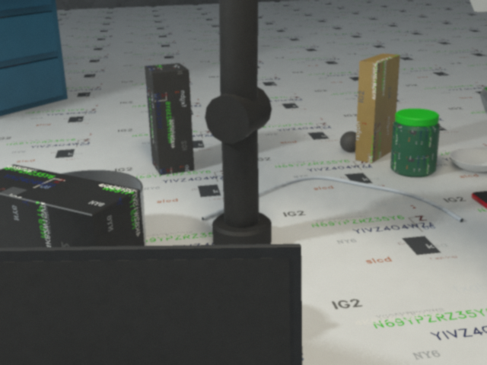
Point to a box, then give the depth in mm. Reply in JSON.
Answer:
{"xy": [376, 106], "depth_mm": 1173}

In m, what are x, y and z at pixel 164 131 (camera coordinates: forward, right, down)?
(1.149, -0.142, -0.091)

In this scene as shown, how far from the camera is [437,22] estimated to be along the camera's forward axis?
305.7 centimetres

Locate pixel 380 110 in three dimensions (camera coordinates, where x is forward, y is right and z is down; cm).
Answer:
(119.2, 25.7, -13.5)

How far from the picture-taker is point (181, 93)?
113.6 centimetres

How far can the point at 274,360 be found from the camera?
47.1 centimetres

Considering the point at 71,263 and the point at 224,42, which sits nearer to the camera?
the point at 71,263

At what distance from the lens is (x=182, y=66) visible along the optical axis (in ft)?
3.782

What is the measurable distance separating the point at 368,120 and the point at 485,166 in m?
0.222

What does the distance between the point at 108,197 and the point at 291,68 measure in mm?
1635

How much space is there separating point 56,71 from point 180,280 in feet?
4.465

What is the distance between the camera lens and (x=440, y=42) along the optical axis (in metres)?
2.512

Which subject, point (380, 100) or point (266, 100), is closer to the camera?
point (266, 100)

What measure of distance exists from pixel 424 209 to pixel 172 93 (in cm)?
47.5

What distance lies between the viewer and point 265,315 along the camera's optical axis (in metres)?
0.468

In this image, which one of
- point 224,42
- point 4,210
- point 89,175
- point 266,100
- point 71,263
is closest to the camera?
point 71,263

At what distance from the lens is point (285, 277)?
46.4 centimetres

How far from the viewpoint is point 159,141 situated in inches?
45.36
